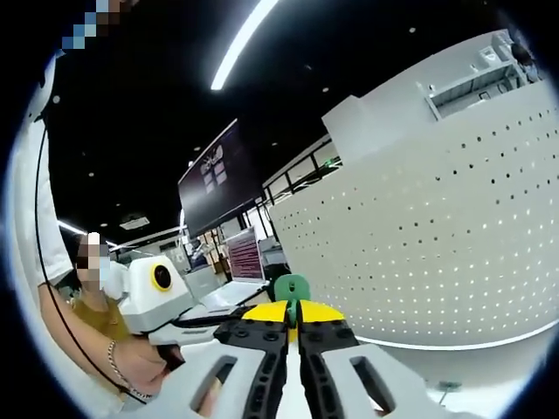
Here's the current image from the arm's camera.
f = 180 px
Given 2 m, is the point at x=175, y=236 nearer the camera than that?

No.

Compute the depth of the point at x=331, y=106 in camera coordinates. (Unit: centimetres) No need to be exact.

280 cm.

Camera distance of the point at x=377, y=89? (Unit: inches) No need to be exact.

83 in.

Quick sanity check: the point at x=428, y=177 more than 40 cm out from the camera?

No.

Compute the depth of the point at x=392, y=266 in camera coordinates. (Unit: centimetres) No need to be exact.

26 cm.

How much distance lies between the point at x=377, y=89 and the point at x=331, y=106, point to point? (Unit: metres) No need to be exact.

0.92 m.

